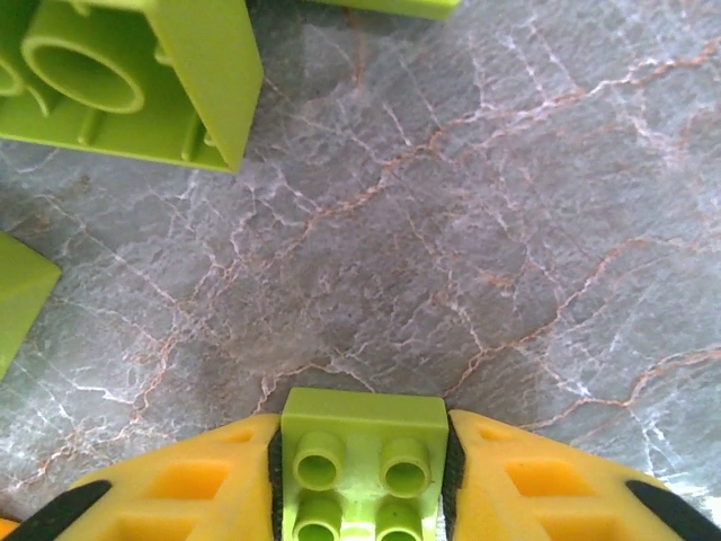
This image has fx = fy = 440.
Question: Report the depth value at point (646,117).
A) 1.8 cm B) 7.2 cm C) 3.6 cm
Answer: B)

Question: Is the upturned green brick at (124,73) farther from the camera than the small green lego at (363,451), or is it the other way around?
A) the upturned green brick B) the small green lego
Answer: B)

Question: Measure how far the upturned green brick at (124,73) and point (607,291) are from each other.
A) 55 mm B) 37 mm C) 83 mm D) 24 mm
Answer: C)

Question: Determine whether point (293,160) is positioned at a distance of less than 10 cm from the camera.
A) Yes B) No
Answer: A)

